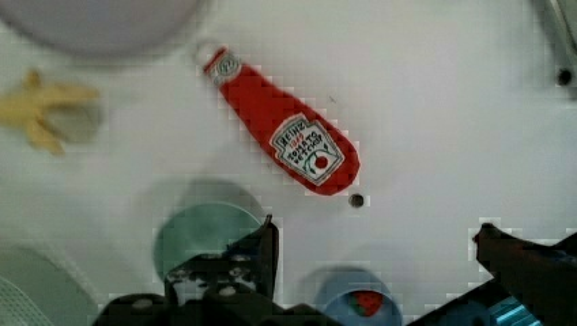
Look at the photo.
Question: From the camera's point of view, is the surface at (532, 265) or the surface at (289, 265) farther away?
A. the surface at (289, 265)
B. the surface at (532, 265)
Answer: A

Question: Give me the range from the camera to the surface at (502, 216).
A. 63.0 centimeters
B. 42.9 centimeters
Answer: B

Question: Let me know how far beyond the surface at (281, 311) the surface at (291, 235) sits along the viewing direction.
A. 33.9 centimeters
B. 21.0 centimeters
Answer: A

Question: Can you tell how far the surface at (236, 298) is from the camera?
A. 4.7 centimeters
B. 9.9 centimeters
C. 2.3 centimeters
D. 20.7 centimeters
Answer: B

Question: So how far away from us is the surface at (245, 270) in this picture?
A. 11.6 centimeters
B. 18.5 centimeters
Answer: A

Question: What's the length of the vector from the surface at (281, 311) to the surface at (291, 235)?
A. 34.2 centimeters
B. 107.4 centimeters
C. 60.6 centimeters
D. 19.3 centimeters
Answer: A

